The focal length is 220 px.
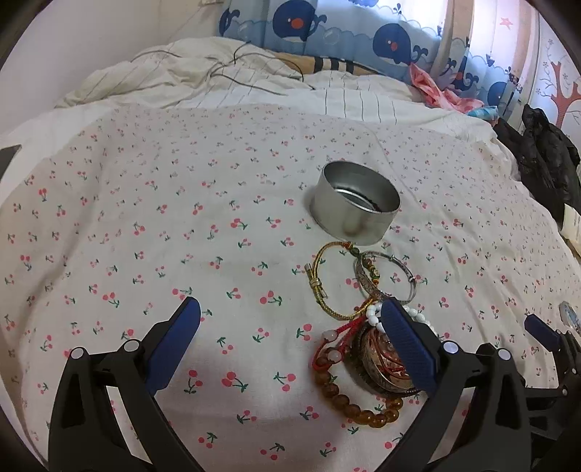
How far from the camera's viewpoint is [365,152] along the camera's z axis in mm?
387

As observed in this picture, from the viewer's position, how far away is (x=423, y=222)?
0.27 meters

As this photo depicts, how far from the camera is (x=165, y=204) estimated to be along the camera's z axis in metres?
0.24

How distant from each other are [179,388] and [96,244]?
0.645 feet

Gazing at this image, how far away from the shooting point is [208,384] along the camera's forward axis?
12.4cm

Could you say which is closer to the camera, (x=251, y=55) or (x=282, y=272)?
(x=282, y=272)

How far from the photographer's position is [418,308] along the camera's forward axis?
0.618ft

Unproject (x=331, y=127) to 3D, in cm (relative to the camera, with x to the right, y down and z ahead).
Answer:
(9.0, -23.4, 43.6)

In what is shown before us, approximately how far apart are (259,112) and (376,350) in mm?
508

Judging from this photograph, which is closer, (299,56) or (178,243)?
(178,243)

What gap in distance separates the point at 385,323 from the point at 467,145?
76.9cm

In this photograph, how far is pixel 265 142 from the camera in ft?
1.15

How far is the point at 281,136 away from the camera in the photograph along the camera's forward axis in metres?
0.38

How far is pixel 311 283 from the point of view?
0.628 feet

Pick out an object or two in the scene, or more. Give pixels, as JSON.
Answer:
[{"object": "gold bangle", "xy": [319, 283]}, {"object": "tin", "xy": [355, 203]}]

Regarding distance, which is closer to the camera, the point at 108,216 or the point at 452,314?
the point at 452,314

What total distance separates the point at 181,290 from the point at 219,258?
47 mm

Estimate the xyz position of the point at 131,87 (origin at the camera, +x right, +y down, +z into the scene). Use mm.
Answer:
(-445, -421, 404)
